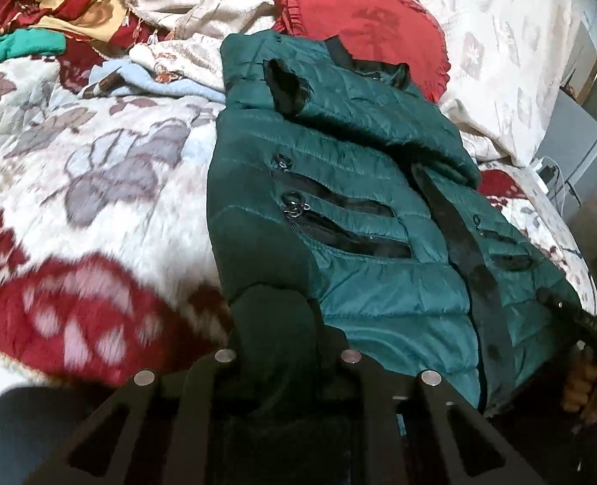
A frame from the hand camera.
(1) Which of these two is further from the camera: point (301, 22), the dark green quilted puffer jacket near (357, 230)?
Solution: Point (301, 22).
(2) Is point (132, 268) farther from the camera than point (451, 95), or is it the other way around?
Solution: Point (451, 95).
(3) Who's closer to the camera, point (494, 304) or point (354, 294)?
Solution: Point (354, 294).
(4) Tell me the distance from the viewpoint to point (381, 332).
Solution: 143 millimeters.
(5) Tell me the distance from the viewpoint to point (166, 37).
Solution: 342 millimeters.
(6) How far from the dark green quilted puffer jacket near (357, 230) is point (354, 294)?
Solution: 49 millimeters.
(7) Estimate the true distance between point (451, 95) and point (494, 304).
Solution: 568 millimeters.
